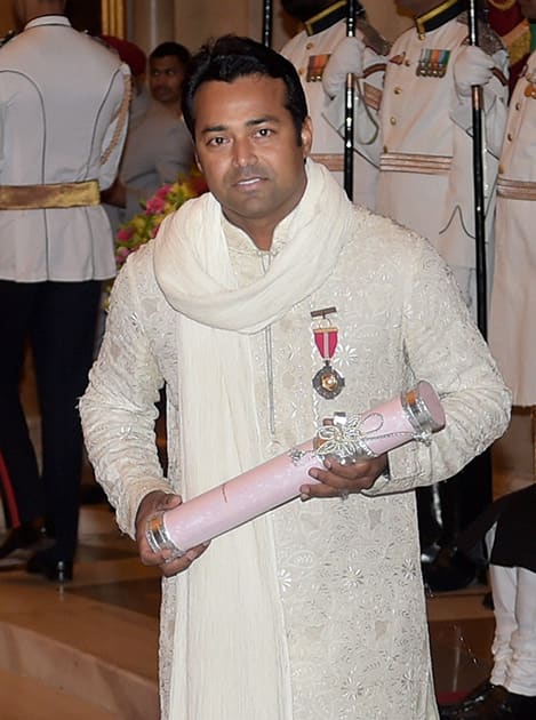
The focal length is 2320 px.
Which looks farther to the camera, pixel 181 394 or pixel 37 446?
pixel 37 446

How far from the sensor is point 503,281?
6.80 meters

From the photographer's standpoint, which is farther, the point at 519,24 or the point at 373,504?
the point at 519,24

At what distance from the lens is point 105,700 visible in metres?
6.28

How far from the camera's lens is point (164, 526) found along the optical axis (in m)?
3.23

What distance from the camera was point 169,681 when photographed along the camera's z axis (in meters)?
3.56

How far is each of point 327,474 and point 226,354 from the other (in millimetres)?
398

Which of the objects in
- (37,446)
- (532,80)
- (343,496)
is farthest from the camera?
(37,446)

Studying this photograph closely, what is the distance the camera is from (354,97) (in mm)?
7440

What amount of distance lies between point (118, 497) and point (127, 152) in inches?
282

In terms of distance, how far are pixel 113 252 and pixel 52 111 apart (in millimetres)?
662

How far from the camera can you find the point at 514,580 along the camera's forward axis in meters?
5.18

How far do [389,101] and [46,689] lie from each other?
6.97ft

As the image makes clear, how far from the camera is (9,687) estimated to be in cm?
670

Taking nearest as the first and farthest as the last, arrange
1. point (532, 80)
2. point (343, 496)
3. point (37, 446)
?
point (343, 496) → point (532, 80) → point (37, 446)

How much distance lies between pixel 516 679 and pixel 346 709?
5.64 feet

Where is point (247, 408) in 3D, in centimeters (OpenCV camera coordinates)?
(-3, 7, 343)

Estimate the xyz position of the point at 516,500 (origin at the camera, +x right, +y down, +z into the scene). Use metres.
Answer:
(0.56, 0.31, 5.20)

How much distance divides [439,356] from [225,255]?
0.37 meters

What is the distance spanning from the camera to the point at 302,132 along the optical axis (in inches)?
136

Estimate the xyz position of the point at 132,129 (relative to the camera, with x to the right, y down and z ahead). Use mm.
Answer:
(-622, -1053, 10607)

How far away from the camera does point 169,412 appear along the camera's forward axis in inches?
142
